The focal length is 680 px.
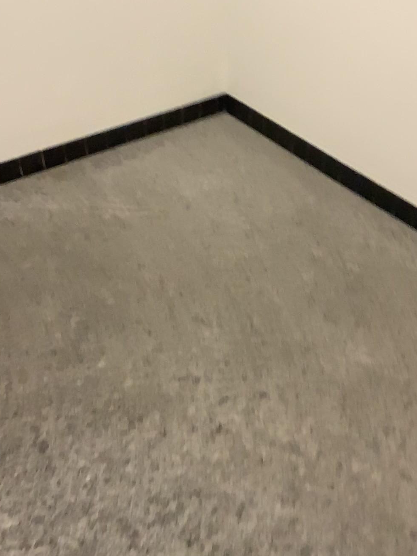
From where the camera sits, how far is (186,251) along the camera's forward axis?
243 cm

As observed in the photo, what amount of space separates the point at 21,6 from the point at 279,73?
1048mm

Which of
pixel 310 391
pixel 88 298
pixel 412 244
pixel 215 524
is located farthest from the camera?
pixel 412 244

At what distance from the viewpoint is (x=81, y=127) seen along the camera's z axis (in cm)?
286

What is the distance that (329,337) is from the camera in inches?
82.6

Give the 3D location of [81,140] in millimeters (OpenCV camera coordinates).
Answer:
(-541, -590, 2887)

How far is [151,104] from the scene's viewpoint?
119 inches

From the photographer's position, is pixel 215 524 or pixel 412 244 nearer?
pixel 215 524

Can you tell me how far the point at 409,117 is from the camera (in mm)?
2316

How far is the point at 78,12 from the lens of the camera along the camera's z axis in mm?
2565

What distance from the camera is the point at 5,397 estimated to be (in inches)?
76.1

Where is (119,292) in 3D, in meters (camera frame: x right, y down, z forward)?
(-0.29, 0.05, 2.26)

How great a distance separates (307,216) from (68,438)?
1.25 meters

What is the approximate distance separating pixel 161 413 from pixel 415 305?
0.91 metres

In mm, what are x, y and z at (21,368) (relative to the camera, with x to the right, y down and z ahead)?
(-549, 266, 2012)

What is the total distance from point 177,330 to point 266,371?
319 millimetres

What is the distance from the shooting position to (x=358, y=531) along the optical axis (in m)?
1.62

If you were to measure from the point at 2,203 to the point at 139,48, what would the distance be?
86 centimetres

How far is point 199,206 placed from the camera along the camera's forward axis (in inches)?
104

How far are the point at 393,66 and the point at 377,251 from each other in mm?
641

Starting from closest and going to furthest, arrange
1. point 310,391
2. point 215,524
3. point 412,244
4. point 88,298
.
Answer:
point 215,524 < point 310,391 < point 88,298 < point 412,244

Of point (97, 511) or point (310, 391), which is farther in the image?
point (310, 391)
